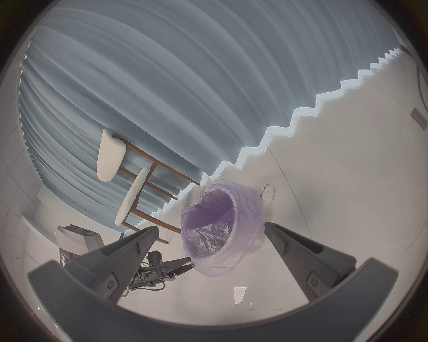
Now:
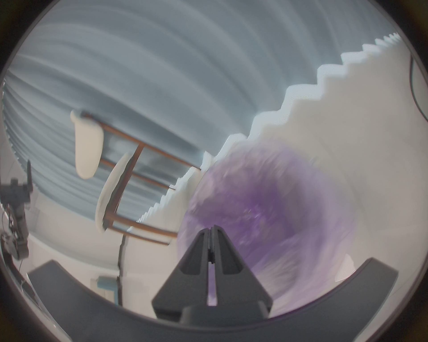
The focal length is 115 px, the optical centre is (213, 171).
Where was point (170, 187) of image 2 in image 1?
[173, 196]
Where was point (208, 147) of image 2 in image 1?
[205, 169]
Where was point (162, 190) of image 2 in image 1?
[165, 198]
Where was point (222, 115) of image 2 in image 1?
[216, 149]
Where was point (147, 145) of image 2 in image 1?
[160, 162]
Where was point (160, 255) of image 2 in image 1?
hidden
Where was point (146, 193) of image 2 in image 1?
[152, 199]
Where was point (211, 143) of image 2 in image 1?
[208, 167]
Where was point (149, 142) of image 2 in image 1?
[161, 160]
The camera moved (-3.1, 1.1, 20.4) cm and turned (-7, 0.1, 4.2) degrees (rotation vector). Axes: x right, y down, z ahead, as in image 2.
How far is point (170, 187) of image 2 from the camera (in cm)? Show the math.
In image 1: (173, 196)
Lens distortion: small
Corrected for the turn = (173, 196) rotated by (7, -0.1, -4.2) degrees = (175, 184)
Disparity in x = 175 - 170 = 5 px, too small to triangulate
Estimated depth: about 89.3 cm
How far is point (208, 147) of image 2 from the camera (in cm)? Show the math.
In image 1: (205, 169)
Lens distortion: small
Corrected for the turn = (205, 169) rotated by (7, -0.1, -4.2) degrees = (204, 155)
Disparity in y = 155 - 147 = 8 px, too small to triangulate
Estimated depth: about 58.9 cm
